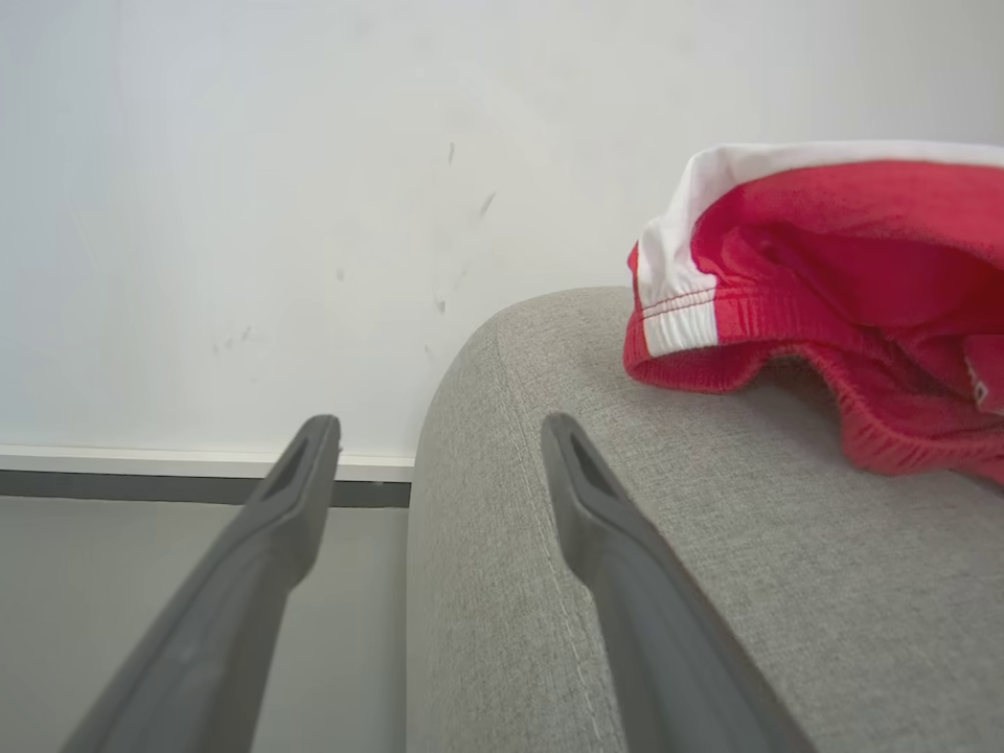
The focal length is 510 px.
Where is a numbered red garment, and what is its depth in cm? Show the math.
Location: (911, 263)
Opposite edges: (859, 464), (950, 144)
Apparent span = sqrt((950 - 859)^2 + (464 - 144)^2) = 333 px
Actual span: about 8.5 cm
Depth = focal length * actual span / apparent span = 510 * 8.5 / 333 = 13.0 cm
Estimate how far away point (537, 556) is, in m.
0.158
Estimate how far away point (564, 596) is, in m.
0.143
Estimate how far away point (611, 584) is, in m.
0.076
